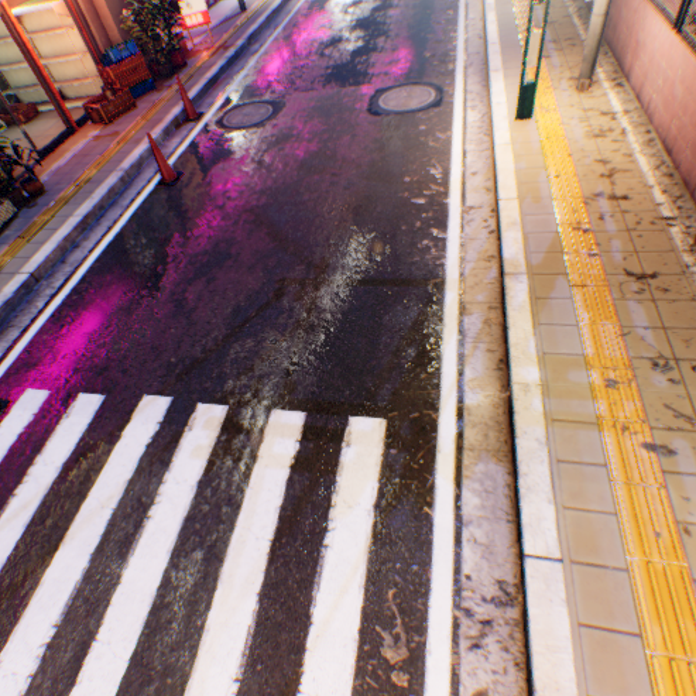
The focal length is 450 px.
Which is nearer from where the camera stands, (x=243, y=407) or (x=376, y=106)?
(x=243, y=407)

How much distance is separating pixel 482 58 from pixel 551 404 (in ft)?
27.4

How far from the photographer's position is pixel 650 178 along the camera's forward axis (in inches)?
215

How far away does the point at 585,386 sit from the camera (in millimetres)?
3817

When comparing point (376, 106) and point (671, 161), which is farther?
point (376, 106)

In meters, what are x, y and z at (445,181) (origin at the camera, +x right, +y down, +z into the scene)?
(1.38, -2.39, 6.44)

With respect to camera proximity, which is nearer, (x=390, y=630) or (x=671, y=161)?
(x=390, y=630)

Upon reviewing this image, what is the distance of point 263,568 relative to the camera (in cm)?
344

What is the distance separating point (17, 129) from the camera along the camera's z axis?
33.4 feet

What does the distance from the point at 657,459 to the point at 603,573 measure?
0.95 metres

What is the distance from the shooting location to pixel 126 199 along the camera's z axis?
750 centimetres

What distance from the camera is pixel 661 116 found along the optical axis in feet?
19.0

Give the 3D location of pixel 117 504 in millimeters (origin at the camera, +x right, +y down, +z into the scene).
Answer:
(-2025, 1368, 3923)

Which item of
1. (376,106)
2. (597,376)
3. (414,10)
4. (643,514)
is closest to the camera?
(643,514)

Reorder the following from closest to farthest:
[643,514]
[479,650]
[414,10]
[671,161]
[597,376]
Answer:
[479,650]
[643,514]
[597,376]
[671,161]
[414,10]

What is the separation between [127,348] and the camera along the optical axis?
16.9 ft

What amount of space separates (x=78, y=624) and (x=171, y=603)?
718 mm

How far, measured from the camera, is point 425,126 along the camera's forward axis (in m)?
7.60

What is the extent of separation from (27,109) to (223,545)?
11.9 meters

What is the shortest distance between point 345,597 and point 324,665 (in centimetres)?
41

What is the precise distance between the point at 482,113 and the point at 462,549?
698 centimetres

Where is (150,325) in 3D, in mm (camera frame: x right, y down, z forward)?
(-2408, -281, 5363)

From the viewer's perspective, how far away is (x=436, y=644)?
302 centimetres
